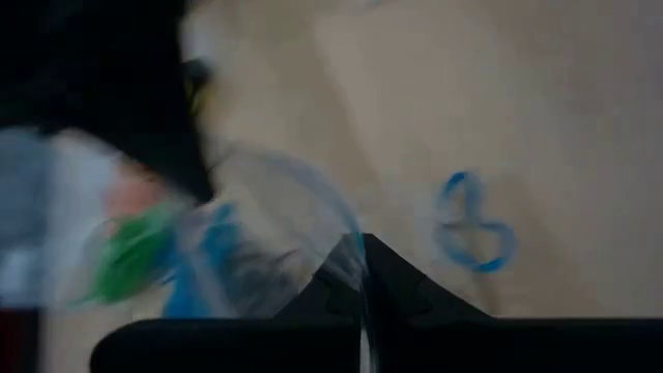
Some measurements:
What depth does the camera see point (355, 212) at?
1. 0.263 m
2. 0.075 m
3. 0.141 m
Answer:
1
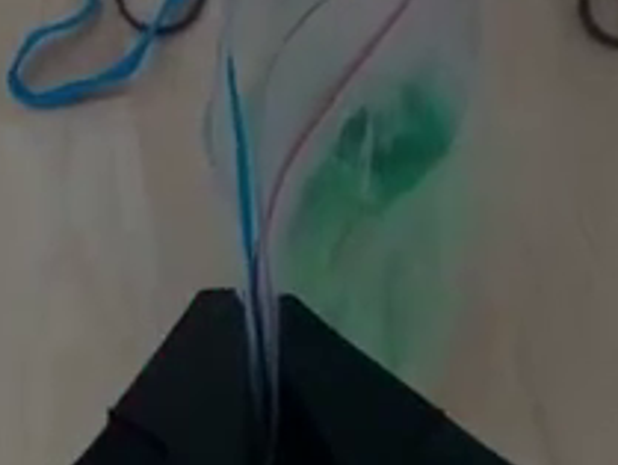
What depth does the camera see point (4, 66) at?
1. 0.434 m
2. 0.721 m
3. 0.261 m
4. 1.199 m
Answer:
3
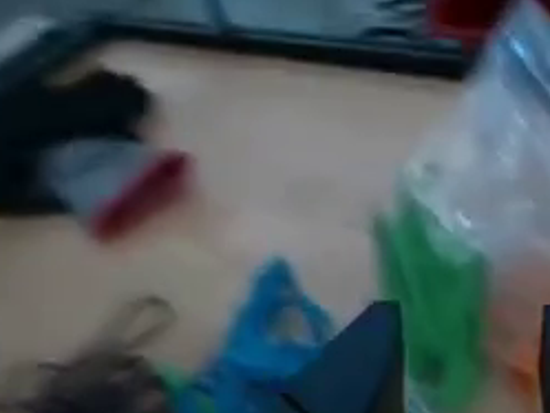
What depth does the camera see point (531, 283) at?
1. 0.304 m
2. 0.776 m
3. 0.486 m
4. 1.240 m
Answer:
1
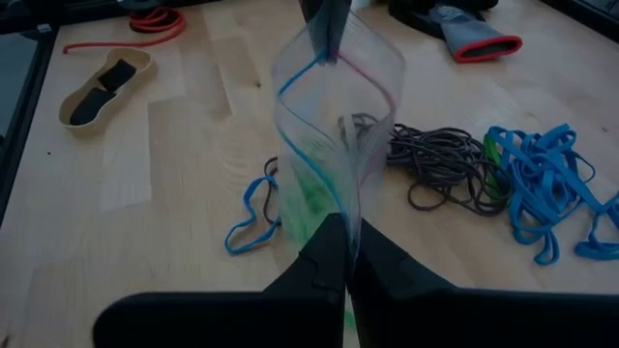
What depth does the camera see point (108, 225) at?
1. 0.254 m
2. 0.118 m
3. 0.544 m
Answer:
1
